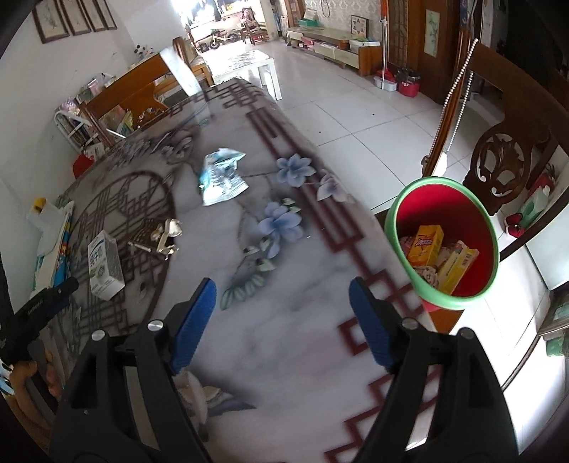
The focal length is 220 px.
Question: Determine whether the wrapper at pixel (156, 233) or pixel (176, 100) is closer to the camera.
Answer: Going with the wrapper at pixel (156, 233).

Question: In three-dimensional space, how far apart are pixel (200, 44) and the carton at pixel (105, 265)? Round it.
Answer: I get 565 cm.

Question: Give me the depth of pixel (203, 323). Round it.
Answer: About 10 cm from the camera.

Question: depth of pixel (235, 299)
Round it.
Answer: It's about 23 cm away.

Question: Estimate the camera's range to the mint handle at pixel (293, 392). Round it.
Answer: This photo doesn't show any mint handle.

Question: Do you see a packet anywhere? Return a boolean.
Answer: True

